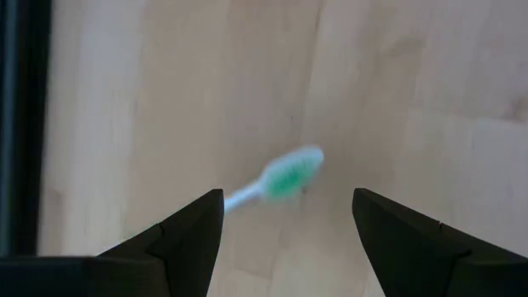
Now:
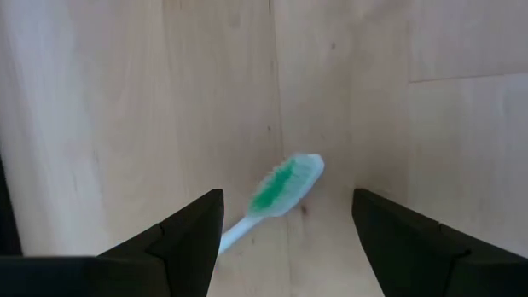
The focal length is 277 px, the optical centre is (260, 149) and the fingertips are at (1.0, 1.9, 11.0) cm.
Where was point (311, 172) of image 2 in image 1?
[314, 163]
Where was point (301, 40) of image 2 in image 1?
[333, 60]
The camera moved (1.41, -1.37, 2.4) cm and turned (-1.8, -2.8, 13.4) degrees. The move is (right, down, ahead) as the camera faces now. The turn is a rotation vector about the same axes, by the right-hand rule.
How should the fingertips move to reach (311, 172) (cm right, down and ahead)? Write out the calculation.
Same point in image 1: (314, 163)
Lens distortion: small
With the camera's turn undone = (314, 163) rotated by (1.8, 2.8, -13.4) degrees = (329, 140)
Shift in y = 140 - 172 = -32 px
Pixels from centre = 140 - 149 = -9 px
Depth = (focal length · move down - pixels from centre · move ahead) / shift = (277 · (-1.37) - (-9) · 2.4) / (-32) = (-379.49 - (-21.6)) / (-32) = -357.89 / (-32) = 11.2 cm
Right of the camera = (x - centre x) · depth / focal length = (311 - 260) · 11.2 / 277 = 2.1 cm
Down from the camera = (y - centre y) · depth / focal length = (172 - 149) · 11.2 / 277 = 0.9 cm
Offset = (right, down, depth) - fingertips = (2.1, 0.9, 11.2) - (1.0, 1.9, 11.0) = (1.1, -1.0, 0.2) cm
Between the fingers? maybe
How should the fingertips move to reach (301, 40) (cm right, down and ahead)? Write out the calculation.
Same point in image 1: (333, 60)
Lens distortion: small
With the camera's turn undone = (333, 60) rotated by (1.8, 2.8, -13.4) degrees = (324, 33)
Shift in x = 324 - 301 = 23 px
Pixels from centre = 324 - 260 = 64 px
Depth = (focal length · move right - pixels from centre · move ahead) / shift = (277 · 1.41 - 64 · 2.4) / 23 = (390.57 - 153.6) / 23 = 236.97 / 23 = 10.3 cm
Right of the camera = (x - centre x) · depth / focal length = (301 - 260) · 10.3 / 277 = 1.5 cm
Down from the camera = (y - centre y) · depth / focal length = (40 - 149) · 10.3 / 277 = -4.1 cm
Offset = (right, down, depth) - fingertips = (1.5, -4.1, 10.3) - (1.0, 1.9, 11.0) = (0.5, -6.0, -0.7) cm
Between the fingers? no
